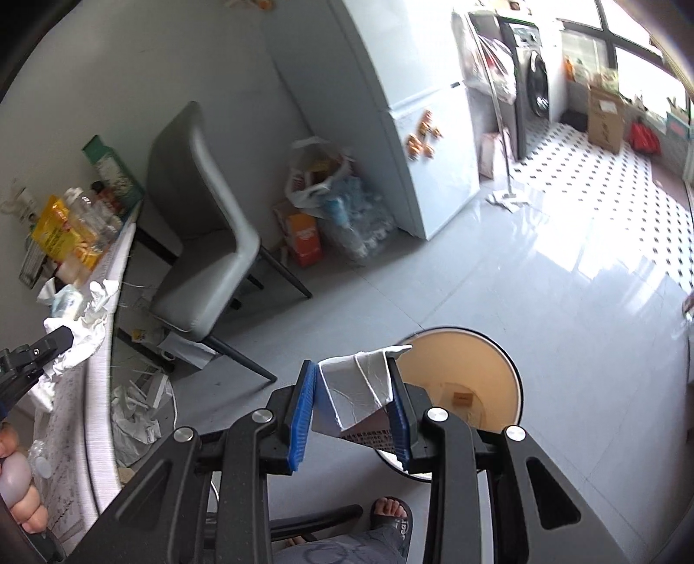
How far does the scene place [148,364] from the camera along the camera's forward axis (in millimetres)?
1159

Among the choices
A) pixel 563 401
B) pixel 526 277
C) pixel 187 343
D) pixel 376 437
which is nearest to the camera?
pixel 376 437

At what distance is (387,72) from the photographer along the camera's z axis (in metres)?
0.55

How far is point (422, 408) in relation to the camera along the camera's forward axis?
0.08 meters

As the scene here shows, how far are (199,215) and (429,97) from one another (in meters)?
0.91

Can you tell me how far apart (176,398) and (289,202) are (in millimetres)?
1114

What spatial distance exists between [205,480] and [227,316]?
132.0 centimetres

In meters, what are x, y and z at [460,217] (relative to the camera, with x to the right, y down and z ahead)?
(0.509, -0.359, 1.077)

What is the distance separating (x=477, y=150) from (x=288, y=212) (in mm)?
972

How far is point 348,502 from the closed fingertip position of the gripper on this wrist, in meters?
0.75

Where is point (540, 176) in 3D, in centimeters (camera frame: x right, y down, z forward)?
(104.2, -65.3, 104.5)

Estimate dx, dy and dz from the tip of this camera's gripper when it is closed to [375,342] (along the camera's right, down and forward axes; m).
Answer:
(0.098, 0.117, 0.775)

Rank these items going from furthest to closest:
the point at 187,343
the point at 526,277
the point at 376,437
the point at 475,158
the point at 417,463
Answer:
the point at 187,343
the point at 475,158
the point at 526,277
the point at 376,437
the point at 417,463

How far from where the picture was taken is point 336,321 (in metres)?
1.01

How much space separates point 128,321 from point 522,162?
229.0cm

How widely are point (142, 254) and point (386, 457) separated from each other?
1.19 metres

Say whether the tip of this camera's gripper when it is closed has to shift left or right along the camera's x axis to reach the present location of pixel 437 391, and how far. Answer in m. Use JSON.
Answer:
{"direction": "right", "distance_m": 0.203}

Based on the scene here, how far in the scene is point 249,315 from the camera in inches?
47.24

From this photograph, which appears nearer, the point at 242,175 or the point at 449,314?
the point at 449,314

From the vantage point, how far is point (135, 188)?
2.364 ft

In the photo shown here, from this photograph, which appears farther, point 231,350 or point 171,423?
point 171,423

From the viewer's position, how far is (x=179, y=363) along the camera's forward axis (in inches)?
47.50

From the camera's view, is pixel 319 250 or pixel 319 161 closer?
pixel 319 161

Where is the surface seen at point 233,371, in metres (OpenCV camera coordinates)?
(-0.491, 0.317, 1.052)

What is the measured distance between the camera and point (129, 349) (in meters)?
1.05

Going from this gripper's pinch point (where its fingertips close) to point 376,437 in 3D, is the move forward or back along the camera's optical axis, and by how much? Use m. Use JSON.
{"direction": "back", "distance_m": 0.031}

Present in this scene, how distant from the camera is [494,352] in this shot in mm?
360
